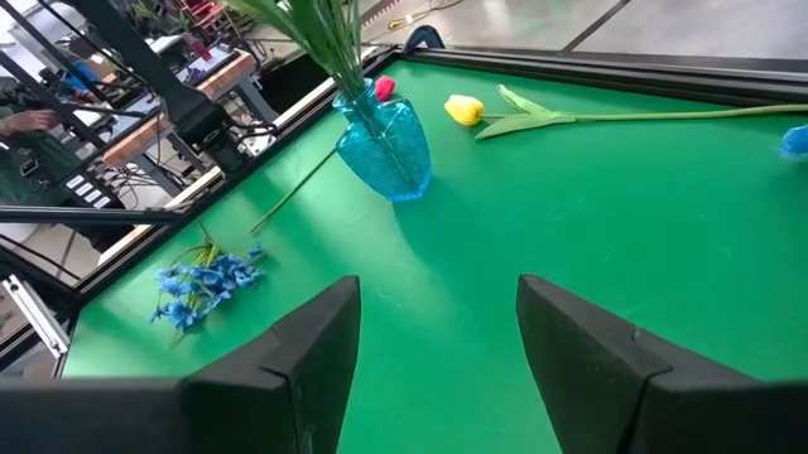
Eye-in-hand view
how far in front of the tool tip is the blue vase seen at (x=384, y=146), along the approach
About 11.6 inches.
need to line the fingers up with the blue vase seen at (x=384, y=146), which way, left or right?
Left.
